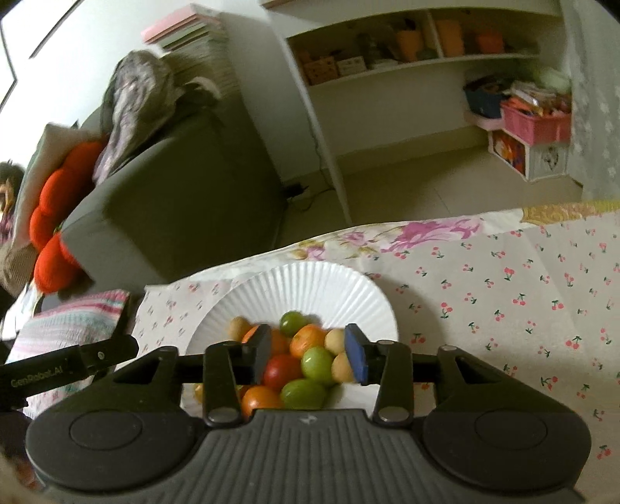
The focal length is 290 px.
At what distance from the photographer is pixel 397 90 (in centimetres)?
94.8

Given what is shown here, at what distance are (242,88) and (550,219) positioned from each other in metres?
1.05

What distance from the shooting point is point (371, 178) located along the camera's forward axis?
1.13m

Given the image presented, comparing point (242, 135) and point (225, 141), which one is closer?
point (225, 141)

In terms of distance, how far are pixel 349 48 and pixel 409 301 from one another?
0.96 m

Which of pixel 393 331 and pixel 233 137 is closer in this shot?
pixel 393 331

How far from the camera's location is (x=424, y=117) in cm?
101.9

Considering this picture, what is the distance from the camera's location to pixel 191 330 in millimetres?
354

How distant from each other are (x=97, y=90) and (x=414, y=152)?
142.3cm

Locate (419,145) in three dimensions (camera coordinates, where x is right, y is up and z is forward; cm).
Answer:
(47.8, 50.7, 110.2)

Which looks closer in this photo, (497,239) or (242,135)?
(497,239)

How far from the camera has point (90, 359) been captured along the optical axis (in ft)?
0.39

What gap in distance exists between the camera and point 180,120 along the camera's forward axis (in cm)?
58.0

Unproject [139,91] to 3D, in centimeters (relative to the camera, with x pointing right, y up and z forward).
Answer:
(-38.7, 39.6, 49.1)

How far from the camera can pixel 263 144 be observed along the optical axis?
1011 mm

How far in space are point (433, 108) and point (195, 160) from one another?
3.188 ft

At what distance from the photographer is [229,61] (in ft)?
2.71

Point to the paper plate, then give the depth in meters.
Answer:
[310, 283], 0.295 meters
